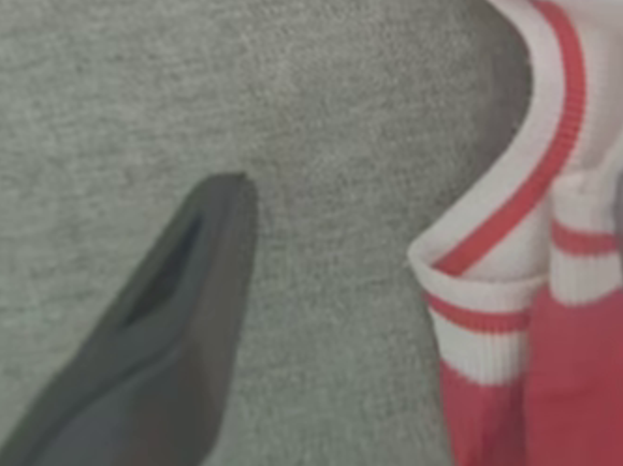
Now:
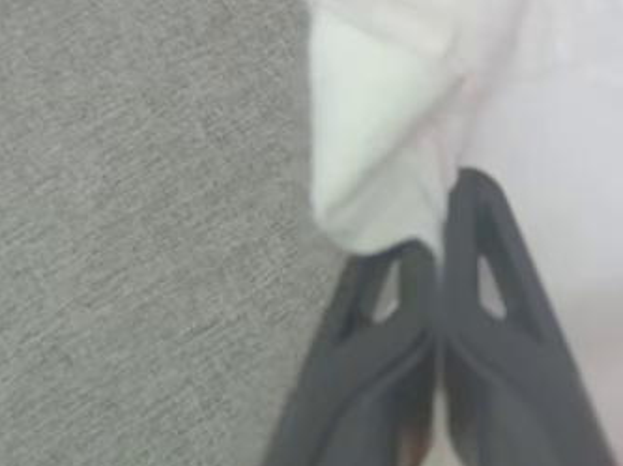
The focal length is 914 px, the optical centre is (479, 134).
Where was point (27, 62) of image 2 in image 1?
out of view
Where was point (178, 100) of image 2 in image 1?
out of view
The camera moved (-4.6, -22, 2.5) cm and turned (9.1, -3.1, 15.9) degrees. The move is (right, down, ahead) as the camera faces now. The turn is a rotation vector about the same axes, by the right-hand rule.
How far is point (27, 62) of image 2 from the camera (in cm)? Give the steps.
In image 1: out of view, so can't triangulate
Depth ≈ 23.7 cm
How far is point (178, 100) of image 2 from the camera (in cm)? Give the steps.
In image 1: out of view, so can't triangulate
Depth ≈ 22.8 cm
